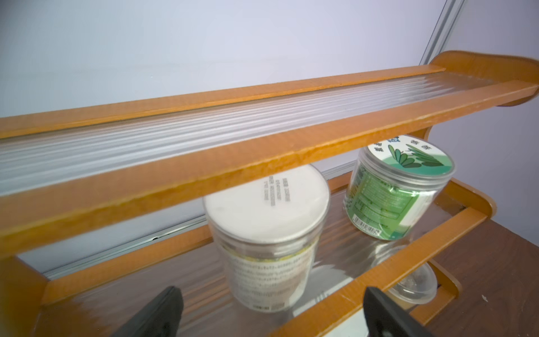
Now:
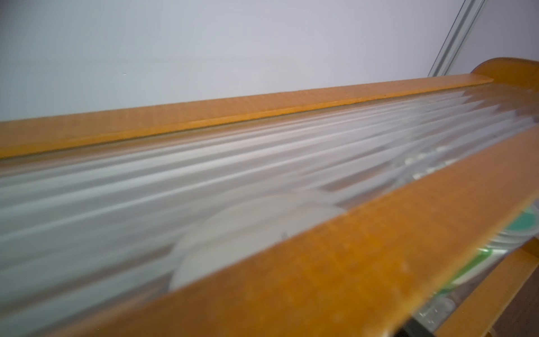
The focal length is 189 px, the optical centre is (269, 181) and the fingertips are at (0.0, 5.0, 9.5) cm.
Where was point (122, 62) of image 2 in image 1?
[148, 67]
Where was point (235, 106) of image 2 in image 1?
[233, 93]
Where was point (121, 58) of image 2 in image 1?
[147, 64]
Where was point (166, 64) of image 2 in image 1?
[181, 67]
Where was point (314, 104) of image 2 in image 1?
[285, 91]
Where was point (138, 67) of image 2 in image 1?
[160, 70]
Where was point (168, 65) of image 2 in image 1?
[182, 68]
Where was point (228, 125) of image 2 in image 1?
[229, 104]
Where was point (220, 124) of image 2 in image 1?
[224, 104]
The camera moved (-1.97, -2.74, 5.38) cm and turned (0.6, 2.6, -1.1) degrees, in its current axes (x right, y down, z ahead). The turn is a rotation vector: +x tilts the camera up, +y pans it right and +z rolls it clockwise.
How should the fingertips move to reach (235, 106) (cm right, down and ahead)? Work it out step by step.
In image 1: (233, 93)
Lens distortion: small, but non-square pixels can throw off triangulation
Depth by eye ≈ 9.4 cm
Right of the camera ≈ -1.7 cm
Down from the camera ≈ -3.5 cm
From the fingertips = (right, down, depth) − fingertips = (-1.7, -3.5, 9.4) − (0.0, 5.0, 9.5) = (-1.7, -8.5, -0.1) cm
If I closed now, would that point be between the fingertips? no
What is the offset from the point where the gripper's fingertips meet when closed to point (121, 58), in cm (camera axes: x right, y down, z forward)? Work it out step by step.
In image 1: (147, 64)
Lens distortion: small
With the camera's turn undone = (147, 64) rotated by (-0.6, -2.6, 1.1) degrees = (138, 61)
Parallax in x = 138 − 121 = 17 px
Pixels from centre = 138 − 269 = -131 px
Depth = (focal length × move right − pixels from centre × move ahead) ÷ parallax = (189 × (-1.97) − (-131) × 5.38) ÷ 17 = (-372.33 − (-704.78)) ÷ 17 = 332.45 ÷ 17 = 19.6 cm
Right of the camera ≈ -15.4 cm
Down from the camera ≈ -12.0 cm
From the fingertips = (right, down, depth) − fingertips = (-15.4, -12.0, 19.6) − (0.0, 5.0, 9.5) = (-15.4, -17.0, 10.1) cm
If I closed now, would that point be between the fingertips? no
